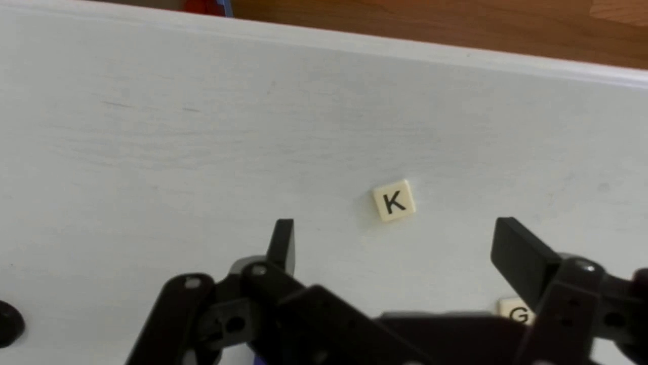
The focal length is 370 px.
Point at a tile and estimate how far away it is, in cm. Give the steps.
Location: (392, 195)
Endpoints: (376, 206), (411, 195)
Span in the image = √((411 - 376)² + (206 - 195)²) = 37 px
Real span ≈ 1.9 cm
Distance from the camera = focal length · real span / span in the image = 370 · 1.9 / 37 = 19.0 cm
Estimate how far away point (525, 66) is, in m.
0.170
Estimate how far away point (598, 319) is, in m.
0.091
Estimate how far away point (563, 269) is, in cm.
11.4
